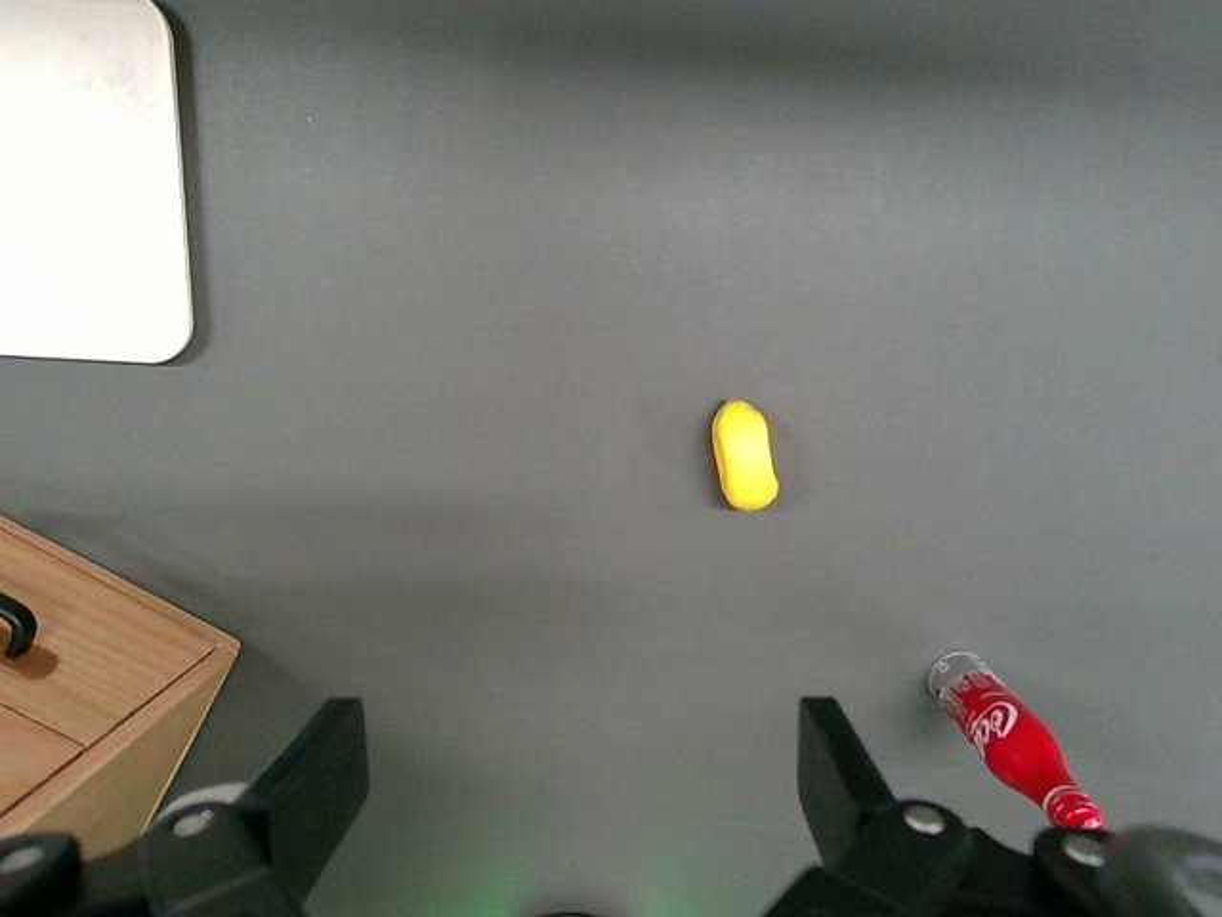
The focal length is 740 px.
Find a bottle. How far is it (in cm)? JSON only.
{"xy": [1009, 744], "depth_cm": 52.0}
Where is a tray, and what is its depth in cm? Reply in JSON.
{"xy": [86, 182], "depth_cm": 54.9}
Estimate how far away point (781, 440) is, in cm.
59.4
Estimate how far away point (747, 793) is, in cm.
66.1
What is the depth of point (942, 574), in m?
0.619
